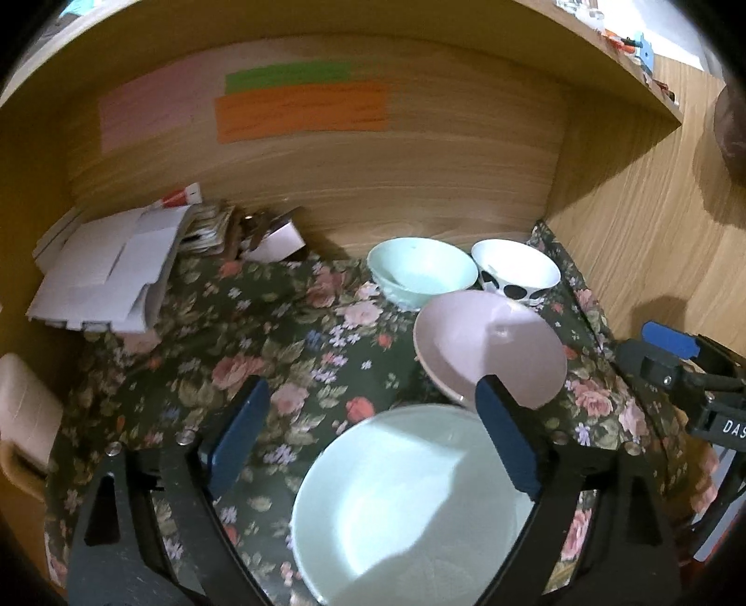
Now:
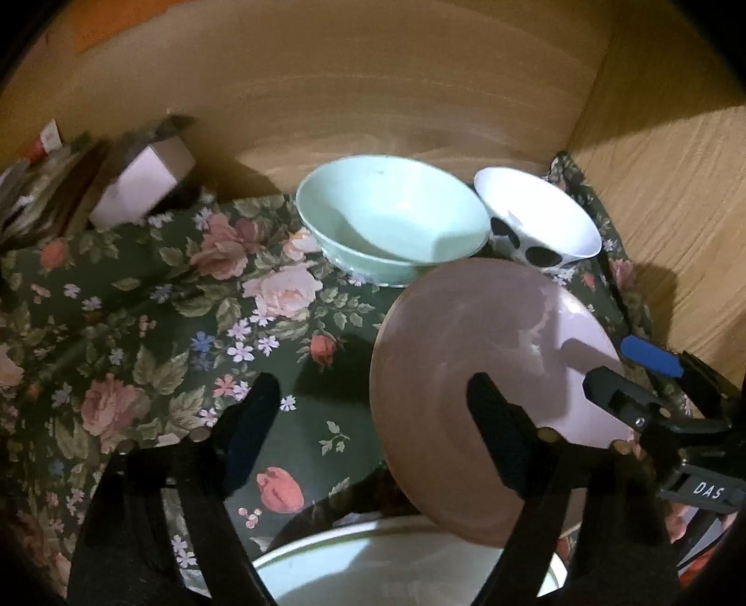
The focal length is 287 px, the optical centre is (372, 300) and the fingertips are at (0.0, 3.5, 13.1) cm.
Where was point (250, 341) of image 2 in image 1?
[343, 336]
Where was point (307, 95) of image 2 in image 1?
[370, 199]
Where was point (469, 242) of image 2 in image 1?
[464, 283]
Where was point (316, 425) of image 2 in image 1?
[382, 375]
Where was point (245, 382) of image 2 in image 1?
[341, 355]
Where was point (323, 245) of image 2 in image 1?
[384, 286]
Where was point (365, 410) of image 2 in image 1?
[410, 367]
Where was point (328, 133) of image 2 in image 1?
[381, 223]
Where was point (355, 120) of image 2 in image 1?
[398, 215]
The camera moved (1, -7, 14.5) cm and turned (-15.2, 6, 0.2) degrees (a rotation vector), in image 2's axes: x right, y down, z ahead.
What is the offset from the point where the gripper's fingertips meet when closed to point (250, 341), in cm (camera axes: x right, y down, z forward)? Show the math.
Same point in image 1: (343, 336)
Lens distortion: small
Without the rotation = (343, 336) rotated by (15.2, -6, -0.2) degrees = (312, 259)
Disparity in y = 259 - 341 = -82 px
Pixels from centre = 259 - 300 = -41 px
Depth = (focal length * move down - pixels from centre * move ahead) / disparity = (287 * (-7) - (-41) * 14.5) / (-82) = (-2009 - (-594.5)) / (-82) = -1414.5 / (-82) = 17.2 cm
Right of the camera ~ -7.9 cm
Down from the camera ~ 2.6 cm
From the fingertips = (right, down, depth) - fingertips = (-7.9, 2.6, 17.2) - (0.0, 3.5, 13.1) = (-7.9, -0.9, 4.1) cm
Between the fingers? no
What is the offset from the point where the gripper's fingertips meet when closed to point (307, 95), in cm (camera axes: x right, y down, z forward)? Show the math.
Same point in image 1: (370, 199)
Lens distortion: too large to triangulate
Estimated depth ~ 18.0 cm
Right of the camera ~ -5.2 cm
Down from the camera ~ -16.3 cm
From the fingertips = (right, down, depth) - fingertips = (-5.2, -16.3, 18.0) - (0.0, 3.5, 13.1) = (-5.2, -19.8, 4.9) cm
Between the fingers? no
